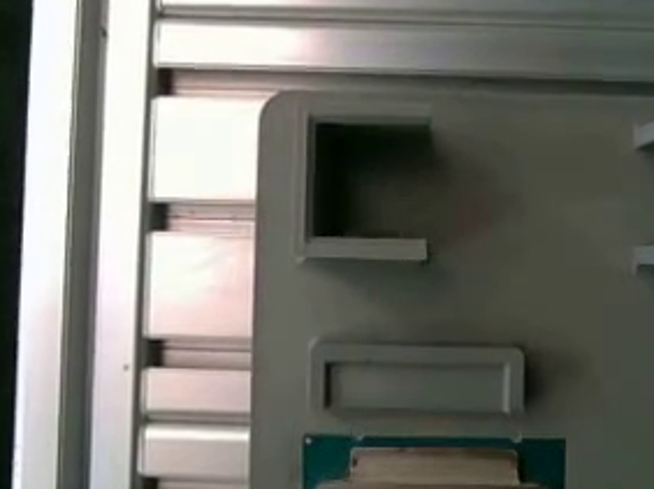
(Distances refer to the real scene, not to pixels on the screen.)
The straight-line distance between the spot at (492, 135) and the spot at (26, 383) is 6.0 inches.
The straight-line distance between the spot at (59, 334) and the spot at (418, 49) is 5.3 inches.
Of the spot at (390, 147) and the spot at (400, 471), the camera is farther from the spot at (390, 147).
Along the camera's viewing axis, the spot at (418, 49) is 10.6 inches out.
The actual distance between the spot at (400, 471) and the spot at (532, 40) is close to 6.1 inches.
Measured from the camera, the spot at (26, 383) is 10.8 inches away.
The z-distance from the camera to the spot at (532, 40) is 10.5 inches.
